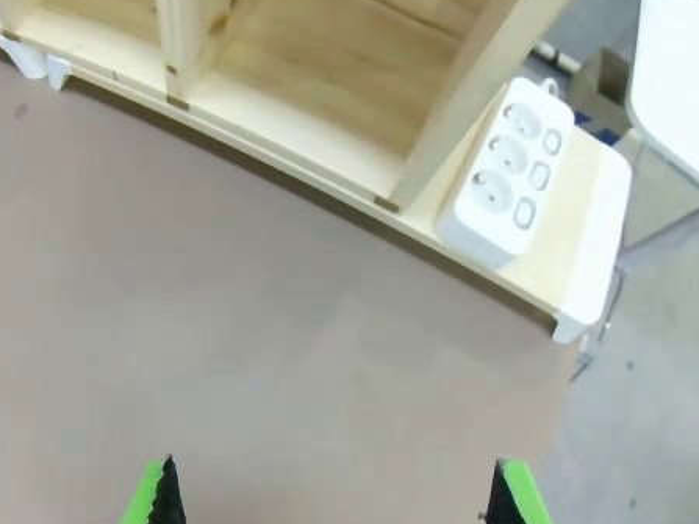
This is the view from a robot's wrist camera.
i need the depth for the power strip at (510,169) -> 45.5 centimeters
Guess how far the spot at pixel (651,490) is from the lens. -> 144.6 centimeters
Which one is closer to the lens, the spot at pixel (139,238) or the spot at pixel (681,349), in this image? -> The spot at pixel (139,238)
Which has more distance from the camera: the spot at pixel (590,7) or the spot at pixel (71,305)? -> The spot at pixel (590,7)
